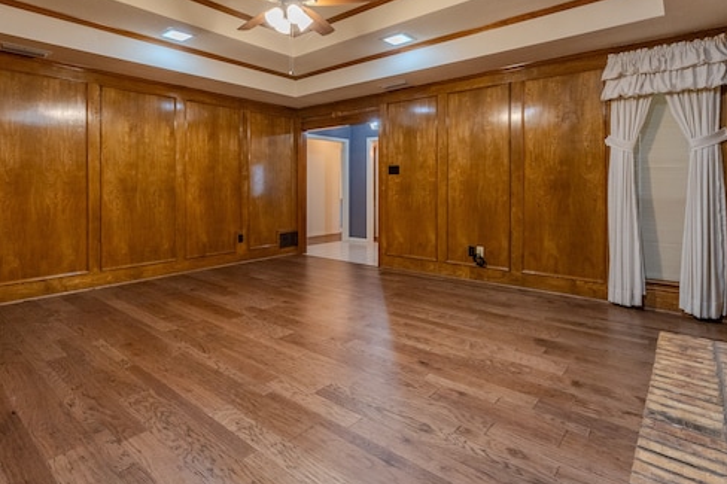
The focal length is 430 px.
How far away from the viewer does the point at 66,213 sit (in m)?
4.17

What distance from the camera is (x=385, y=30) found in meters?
4.06

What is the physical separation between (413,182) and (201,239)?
2872 millimetres

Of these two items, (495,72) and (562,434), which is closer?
(562,434)

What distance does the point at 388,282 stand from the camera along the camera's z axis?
509cm

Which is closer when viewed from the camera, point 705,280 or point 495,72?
point 705,280

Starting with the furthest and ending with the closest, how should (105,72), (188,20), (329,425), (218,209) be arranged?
(218,209) → (105,72) → (188,20) → (329,425)

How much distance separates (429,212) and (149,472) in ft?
14.4

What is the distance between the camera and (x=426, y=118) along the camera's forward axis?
5390mm

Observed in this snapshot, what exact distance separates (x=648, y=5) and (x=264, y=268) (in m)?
4.70

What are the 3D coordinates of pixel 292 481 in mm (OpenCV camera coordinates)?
(-270, 892, 1583)

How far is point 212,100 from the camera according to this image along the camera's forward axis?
18.0 ft

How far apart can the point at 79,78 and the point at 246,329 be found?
3.29m

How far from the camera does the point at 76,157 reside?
4.22 metres

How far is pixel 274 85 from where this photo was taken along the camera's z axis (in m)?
5.53

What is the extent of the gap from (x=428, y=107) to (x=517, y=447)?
14.1 ft

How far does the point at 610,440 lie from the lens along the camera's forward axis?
6.41ft

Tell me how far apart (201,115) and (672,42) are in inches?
195

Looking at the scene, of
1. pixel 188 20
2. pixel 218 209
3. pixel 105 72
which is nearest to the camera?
pixel 188 20

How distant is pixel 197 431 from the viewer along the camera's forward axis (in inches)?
73.7

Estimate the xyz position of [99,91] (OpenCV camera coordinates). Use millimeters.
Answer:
(-2862, -1624, 4354)

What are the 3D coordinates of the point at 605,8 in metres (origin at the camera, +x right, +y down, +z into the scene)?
(1.89, -1.85, 3.60)

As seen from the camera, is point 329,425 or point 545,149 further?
point 545,149
